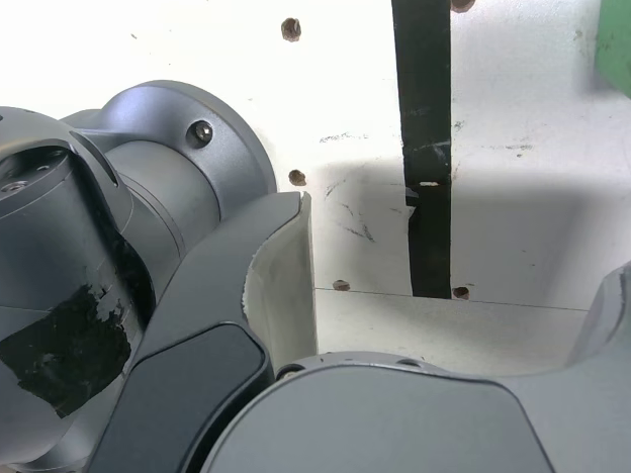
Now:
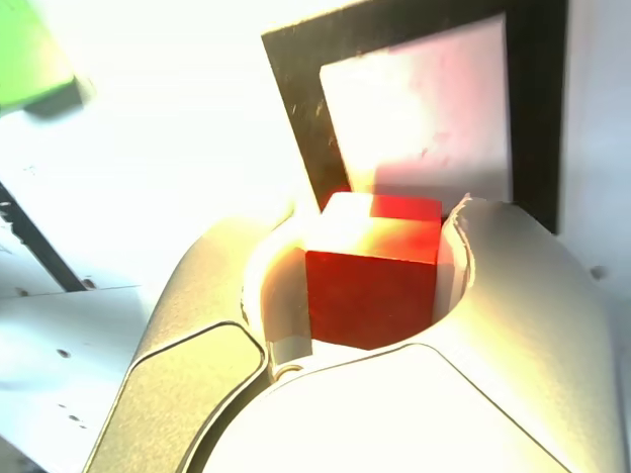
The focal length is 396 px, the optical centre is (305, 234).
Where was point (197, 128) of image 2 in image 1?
out of view
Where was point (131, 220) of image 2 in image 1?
[621, 235]
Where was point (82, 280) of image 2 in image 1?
[455, 287]
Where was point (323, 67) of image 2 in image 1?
out of view
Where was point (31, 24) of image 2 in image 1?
out of view
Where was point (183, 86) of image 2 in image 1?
out of view
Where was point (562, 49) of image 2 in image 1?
out of view
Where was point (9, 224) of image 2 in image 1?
[408, 210]
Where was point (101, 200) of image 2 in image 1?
[597, 205]
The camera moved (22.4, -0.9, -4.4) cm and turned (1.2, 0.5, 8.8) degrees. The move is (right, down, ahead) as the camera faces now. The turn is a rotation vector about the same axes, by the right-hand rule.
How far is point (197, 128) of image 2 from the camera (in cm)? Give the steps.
Same point in image 1: out of view, so can't triangulate
Depth ≈ 16.9 cm
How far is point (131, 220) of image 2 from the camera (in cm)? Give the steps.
Same point in image 1: (621, 235)
Lens distortion: small
Corrected for the turn = (621, 235) rotated by (-1.2, -0.5, -8.8) degrees = (612, 196)
Shift in x = 612 - 131 = 481 px
Pixels from centre = 612 - 305 = 307 px
Depth = (focal length · move right - pixels from centre · move ahead) / shift = (396 · 22.4 - 307 · (-4.4)) / 481 = (8870.4 - (-1350.8)) / 481 = 10221.2 / 481 = 21.2 cm
